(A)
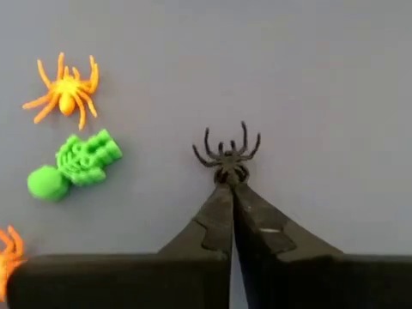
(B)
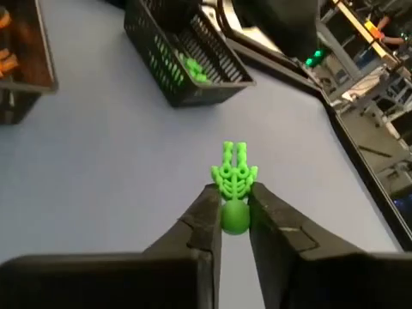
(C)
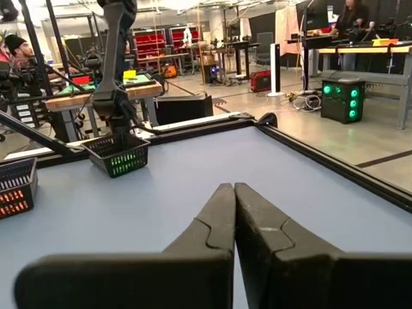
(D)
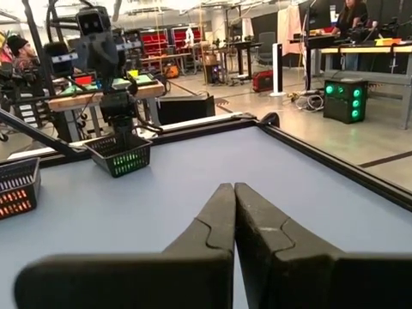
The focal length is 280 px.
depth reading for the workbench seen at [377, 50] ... 2798 millimeters
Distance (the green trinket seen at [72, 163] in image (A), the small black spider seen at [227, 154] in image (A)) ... 60 millimeters
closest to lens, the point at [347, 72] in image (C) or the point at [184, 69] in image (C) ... the point at [347, 72] in image (C)
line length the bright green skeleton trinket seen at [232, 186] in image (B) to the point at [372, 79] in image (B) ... 3577 millimeters
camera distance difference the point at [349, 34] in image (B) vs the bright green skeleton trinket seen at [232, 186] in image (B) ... 2959 millimeters
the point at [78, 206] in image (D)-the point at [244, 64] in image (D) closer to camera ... the point at [78, 206] in image (D)
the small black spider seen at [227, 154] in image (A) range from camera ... 117 millimeters
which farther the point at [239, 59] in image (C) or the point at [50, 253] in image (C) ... the point at [239, 59] in image (C)
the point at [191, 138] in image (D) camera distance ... 768 millimeters
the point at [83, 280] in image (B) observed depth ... 35 millimeters
